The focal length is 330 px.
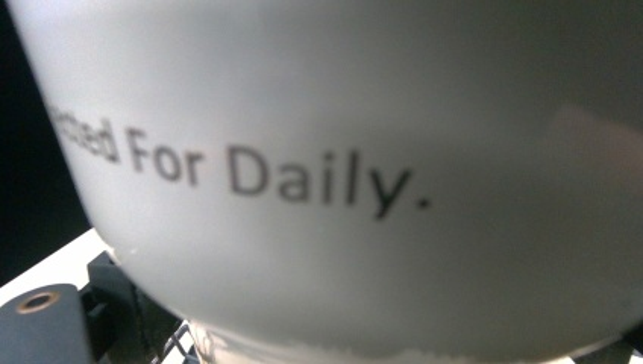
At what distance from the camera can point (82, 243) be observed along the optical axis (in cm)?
43.2
